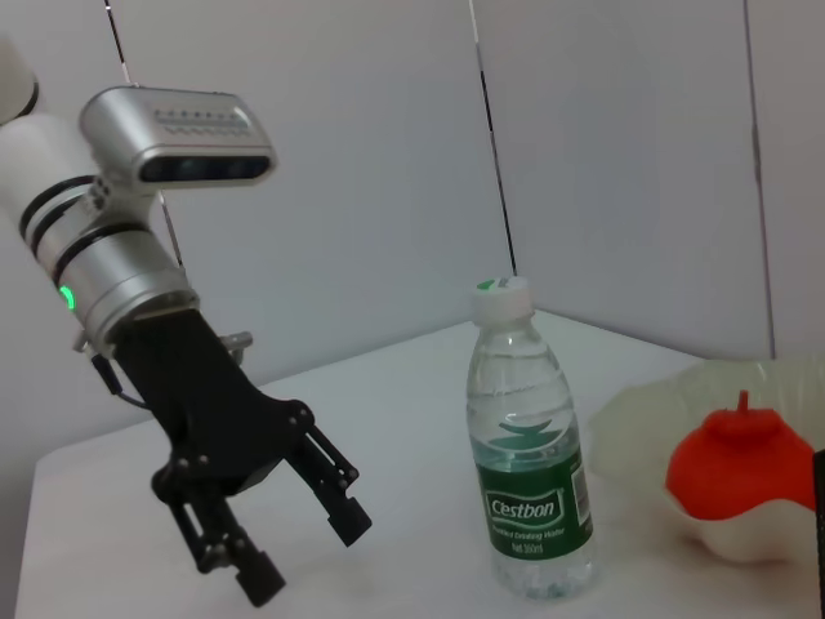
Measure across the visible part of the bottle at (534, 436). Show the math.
True span ≈ 5.9 cm
Endpoints: (472, 448), (578, 428)
Span in pixels = √((578 − 472)² + (448 − 428)²) = 108 px
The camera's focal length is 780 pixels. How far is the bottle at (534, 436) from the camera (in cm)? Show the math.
Distance = focal length × true span ÷ span in pixels = 780 × 5.9 ÷ 108 = 42.6 cm
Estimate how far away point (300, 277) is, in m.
0.933
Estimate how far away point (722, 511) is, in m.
0.432
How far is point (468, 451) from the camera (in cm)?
64.6
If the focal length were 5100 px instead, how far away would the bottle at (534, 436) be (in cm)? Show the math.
Distance = focal length × true span ÷ span in pixels = 5100 × 5.9 ÷ 108 = 278.6 cm
